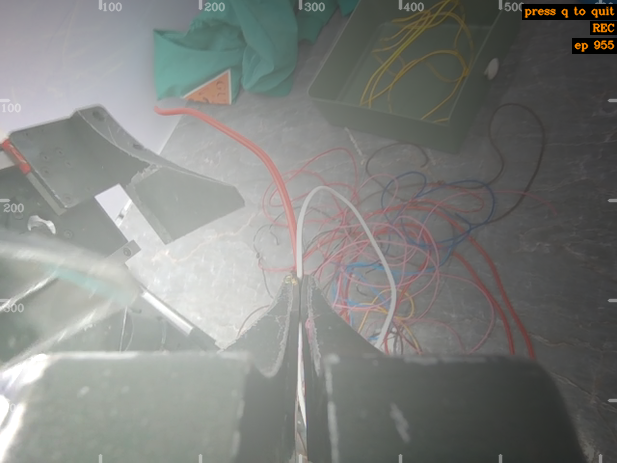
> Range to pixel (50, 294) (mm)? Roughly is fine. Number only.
154
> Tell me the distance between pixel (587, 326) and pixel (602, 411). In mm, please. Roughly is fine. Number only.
65
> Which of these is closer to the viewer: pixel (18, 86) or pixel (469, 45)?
pixel (469, 45)
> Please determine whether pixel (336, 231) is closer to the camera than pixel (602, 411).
No
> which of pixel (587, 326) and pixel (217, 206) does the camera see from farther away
pixel (587, 326)
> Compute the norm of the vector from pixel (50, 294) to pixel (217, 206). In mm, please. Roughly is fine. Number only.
98
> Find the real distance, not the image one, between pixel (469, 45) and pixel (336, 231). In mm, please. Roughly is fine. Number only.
286
